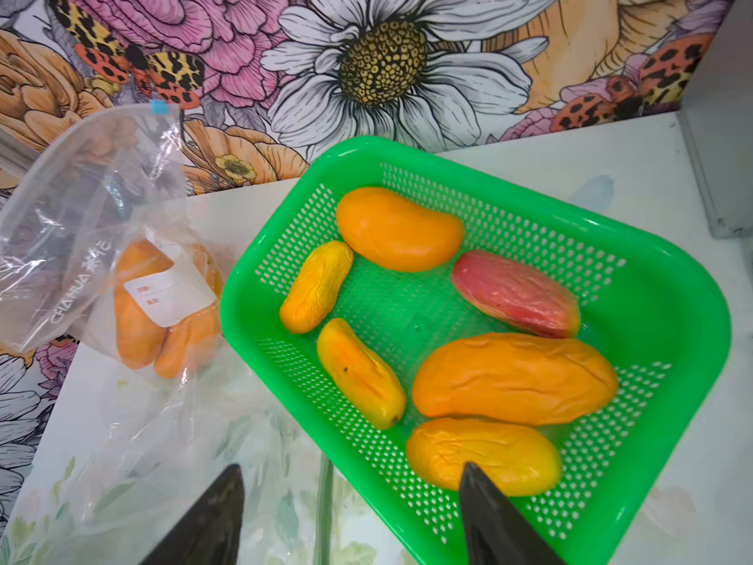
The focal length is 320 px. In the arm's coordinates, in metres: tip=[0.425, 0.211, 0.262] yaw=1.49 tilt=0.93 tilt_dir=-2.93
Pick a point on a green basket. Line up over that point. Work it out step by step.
Green basket: pixel (690, 273)
Spot straight below the gripper: (438, 455)
Gap right in the image ≈ 0.179 m
Gap up in the image ≈ 0.106 m
Image right, in the arm's axes = (cos(yaw), sin(yaw)) = (cos(1.49), sin(1.49)) = (0.081, 0.997)
Image up, in the arm's axes = (-sin(yaw), cos(yaw)) = (-0.997, 0.081)
Move = gap right * image right + gap up * image up = 0.179 * (0.081, 0.997) + 0.106 * (-0.997, 0.081) = (-0.091, 0.187) m
Target = tip + move = (0.425, 0.211) + (-0.091, 0.187) = (0.334, 0.398) m
Distance to move = sqrt((-0.091)^2 + 0.187^2) = 0.208 m
Lined up before the move (within 0.02 m)? 0.208 >= 0.02, so no
